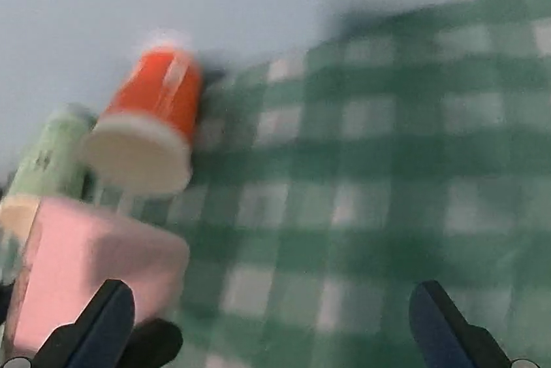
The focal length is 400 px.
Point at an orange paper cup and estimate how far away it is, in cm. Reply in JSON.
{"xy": [137, 148], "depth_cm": 27.0}
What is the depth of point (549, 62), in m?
0.192
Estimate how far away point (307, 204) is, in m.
0.245
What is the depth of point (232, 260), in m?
0.257
